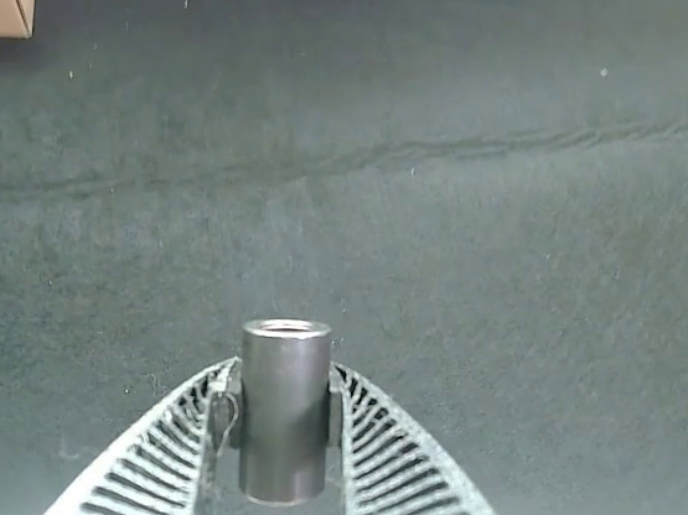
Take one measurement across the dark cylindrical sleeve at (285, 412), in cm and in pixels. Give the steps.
Physical size ~ 1.9 cm
Endpoints: (242, 410), (330, 415)
Size in the image = sqrt((330 - 242)**2 + (415 - 410)**2) = 88 px
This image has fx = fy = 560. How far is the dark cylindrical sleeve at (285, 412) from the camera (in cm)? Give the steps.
Depth = focal length * physical size / size in the image = 560 * 1.9 / 88 = 12.1 cm
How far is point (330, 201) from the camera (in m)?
0.34
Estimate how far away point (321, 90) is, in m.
0.37
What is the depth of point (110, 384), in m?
0.28
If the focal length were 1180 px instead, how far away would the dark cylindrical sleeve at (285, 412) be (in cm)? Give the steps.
Depth = focal length * physical size / size in the image = 1180 * 1.9 / 88 = 25.5 cm
